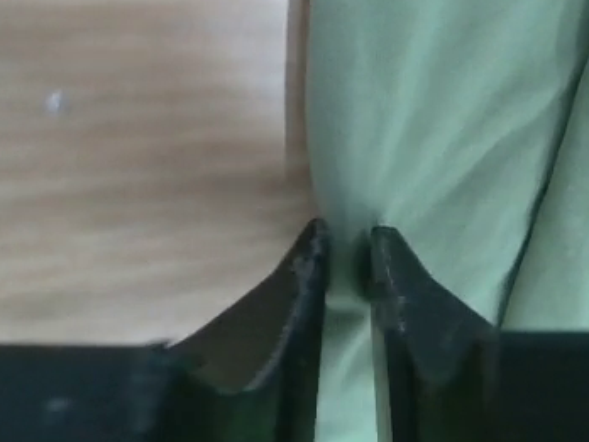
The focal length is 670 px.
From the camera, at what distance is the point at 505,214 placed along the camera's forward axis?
17.8 centimetres

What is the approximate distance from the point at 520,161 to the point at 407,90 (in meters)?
0.047

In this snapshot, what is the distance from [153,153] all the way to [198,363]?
0.066 metres

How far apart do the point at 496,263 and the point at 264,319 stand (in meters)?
0.108

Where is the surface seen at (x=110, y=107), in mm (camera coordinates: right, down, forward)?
(-34, -21, 127)

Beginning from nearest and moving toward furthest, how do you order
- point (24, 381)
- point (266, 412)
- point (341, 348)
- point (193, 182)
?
point (24, 381) → point (266, 412) → point (193, 182) → point (341, 348)

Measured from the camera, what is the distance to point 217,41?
0.415 ft

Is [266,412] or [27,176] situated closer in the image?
[266,412]

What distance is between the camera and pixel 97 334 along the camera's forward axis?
148 mm

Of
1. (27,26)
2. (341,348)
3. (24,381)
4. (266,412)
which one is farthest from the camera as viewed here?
(341,348)

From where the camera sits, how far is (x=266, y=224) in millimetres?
148

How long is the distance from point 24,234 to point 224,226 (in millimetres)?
38

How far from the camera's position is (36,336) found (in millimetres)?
144

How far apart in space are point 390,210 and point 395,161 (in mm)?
13

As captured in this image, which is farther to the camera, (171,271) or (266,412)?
(171,271)

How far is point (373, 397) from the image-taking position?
0.181 meters

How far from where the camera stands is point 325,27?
0.437 ft

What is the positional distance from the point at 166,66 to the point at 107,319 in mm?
56

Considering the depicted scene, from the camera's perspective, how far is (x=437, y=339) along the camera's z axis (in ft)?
0.273

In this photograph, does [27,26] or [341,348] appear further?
[341,348]

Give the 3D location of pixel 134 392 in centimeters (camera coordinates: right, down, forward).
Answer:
(-0.8, 0.8, 3.5)

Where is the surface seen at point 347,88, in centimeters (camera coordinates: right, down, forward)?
(1.2, -2.8, 14.1)

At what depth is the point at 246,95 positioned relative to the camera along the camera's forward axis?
0.438 ft
